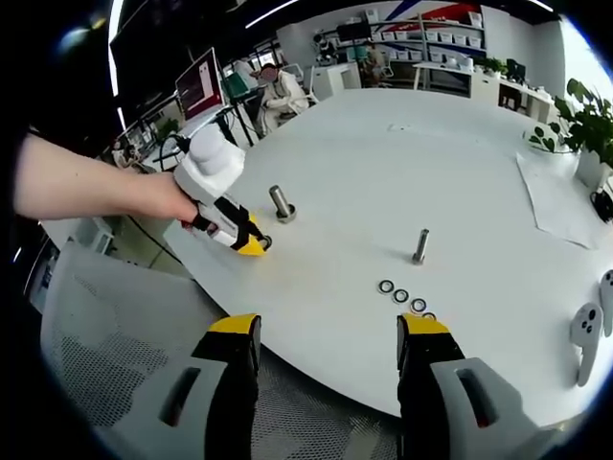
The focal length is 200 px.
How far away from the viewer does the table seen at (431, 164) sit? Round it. That's 37 cm.
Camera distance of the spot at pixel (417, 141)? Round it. 44 cm from the camera.
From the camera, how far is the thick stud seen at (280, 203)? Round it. About 33 cm.
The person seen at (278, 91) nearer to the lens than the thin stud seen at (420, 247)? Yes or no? No.
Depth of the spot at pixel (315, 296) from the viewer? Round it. About 25 cm from the camera.
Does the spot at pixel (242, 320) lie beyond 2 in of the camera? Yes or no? Yes.
